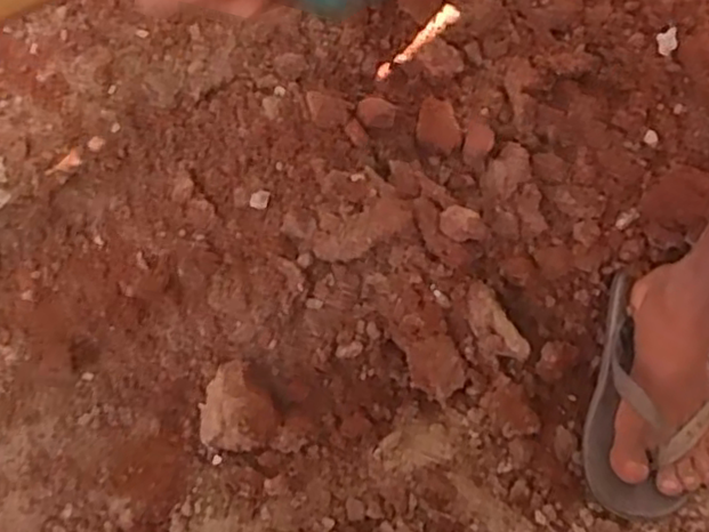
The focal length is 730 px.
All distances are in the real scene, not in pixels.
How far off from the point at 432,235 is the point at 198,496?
332mm

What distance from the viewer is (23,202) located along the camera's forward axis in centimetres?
71.8

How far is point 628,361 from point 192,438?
0.424 metres

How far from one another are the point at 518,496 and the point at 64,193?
0.530 meters

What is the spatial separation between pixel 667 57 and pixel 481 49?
185 millimetres

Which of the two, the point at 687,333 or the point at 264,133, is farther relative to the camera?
the point at 264,133

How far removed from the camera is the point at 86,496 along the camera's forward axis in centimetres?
67.1

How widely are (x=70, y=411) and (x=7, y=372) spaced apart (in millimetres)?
76

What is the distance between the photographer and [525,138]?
2.456ft

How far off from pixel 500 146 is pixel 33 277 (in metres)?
0.493

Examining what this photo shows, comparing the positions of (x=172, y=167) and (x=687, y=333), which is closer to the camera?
(x=687, y=333)

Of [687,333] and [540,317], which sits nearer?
[687,333]

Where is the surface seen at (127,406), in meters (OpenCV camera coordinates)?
(-0.224, 0.139, 0.713)

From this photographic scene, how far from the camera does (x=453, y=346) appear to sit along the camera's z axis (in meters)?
0.707

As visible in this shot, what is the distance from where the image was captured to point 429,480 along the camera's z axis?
0.660m

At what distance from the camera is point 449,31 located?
2.589 ft

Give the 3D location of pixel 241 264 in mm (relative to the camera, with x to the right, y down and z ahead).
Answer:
(-110, -2, 712)

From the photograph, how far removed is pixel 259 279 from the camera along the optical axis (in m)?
0.705

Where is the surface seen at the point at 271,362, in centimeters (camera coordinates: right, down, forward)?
(-8.2, 9.5, 71.8)

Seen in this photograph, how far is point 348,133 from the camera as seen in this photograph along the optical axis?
76.7 centimetres

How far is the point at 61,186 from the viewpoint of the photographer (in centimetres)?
72.5
